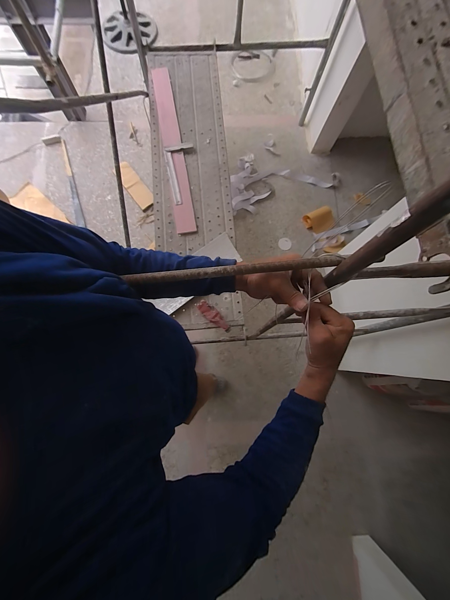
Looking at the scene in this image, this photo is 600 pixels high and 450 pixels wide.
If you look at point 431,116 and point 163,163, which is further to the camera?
point 163,163

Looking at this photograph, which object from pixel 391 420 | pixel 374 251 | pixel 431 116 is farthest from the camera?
pixel 391 420

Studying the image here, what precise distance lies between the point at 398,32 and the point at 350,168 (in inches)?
64.78

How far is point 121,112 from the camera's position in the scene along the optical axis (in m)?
2.014

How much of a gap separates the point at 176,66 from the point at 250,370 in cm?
198.3

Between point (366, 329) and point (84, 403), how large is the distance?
4.020 feet

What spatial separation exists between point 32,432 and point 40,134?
2655mm

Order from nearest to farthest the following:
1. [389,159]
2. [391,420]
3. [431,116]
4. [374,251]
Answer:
[374,251] < [431,116] < [391,420] < [389,159]

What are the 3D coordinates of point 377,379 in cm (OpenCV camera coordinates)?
(93.8, 50.5, 141.3)

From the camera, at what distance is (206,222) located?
124.3 centimetres

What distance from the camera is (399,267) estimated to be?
35.4cm

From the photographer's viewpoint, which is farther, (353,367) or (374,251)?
(353,367)

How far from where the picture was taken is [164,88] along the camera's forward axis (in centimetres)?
145.0

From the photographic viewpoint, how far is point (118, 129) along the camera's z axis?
76.63 inches

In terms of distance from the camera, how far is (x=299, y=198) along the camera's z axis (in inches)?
75.03

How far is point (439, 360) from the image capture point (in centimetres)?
84.6

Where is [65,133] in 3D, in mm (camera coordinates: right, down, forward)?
(-1317, -1342, 1896)

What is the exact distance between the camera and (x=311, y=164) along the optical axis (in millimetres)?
1989

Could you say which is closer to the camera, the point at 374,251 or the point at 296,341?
the point at 374,251

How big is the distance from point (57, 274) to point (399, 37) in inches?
28.61

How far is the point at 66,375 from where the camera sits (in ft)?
0.622

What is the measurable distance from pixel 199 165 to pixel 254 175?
73.8 centimetres

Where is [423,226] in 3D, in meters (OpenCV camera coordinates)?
(0.185, -0.066, 0.228)
